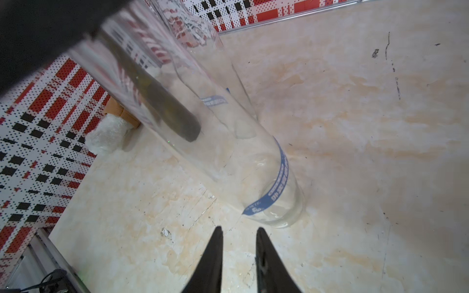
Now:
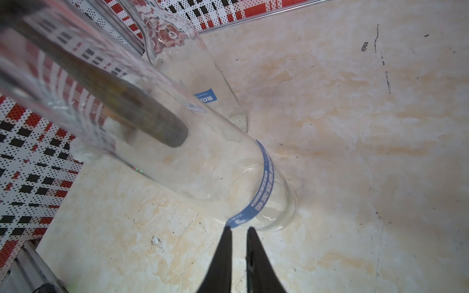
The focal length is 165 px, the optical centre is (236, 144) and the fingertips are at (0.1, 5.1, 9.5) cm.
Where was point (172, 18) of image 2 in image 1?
[195, 19]
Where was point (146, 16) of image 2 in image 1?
[172, 15]
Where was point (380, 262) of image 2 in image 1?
[387, 260]
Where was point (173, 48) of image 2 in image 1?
[196, 48]
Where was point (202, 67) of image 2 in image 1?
[220, 67]
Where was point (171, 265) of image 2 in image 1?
[180, 256]
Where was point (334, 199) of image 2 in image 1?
[342, 199]
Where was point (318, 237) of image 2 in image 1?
[325, 235]
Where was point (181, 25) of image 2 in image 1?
[203, 26]
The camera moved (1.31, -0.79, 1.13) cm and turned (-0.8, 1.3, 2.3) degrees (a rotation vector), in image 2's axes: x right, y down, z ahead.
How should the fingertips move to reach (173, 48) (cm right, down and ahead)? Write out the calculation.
Same point in image 1: (196, 48)
Lens distortion: small
Corrected for the turn = (196, 48) rotated by (0.8, -1.3, -2.3) degrees = (188, 46)
Disparity in x = 188 − 173 = 15 px
Pixels from centre = 188 − 236 = -48 px
Depth = (focal length × move right − pixels from centre × move ahead) ÷ disparity = (165 × 1.31 − (-48) × 1.13) ÷ 15 = (216.15 − (-54.24)) ÷ 15 = 270.39 ÷ 15 = 18.0 cm
Right of the camera ≈ -6.9 cm
Down from the camera ≈ -9.8 cm
From the fingertips = (right, down, depth) − fingertips = (-6.9, -9.8, 18.0) − (0.1, 5.1, 9.5) = (-7.0, -14.9, 8.5) cm
Would the fingertips close on that exact spot? no
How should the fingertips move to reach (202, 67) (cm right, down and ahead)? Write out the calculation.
Same point in image 1: (220, 67)
Lens distortion: small, but non-square pixels can throw off triangulation
Depth by eye ≈ 20.0 cm
Right of the camera ≈ -4.1 cm
Down from the camera ≈ -8.7 cm
From the fingertips = (right, down, depth) − fingertips = (-4.1, -8.7, 20.0) − (0.1, 5.1, 9.5) = (-4.2, -13.8, 10.5) cm
Would the fingertips close on that exact spot? no
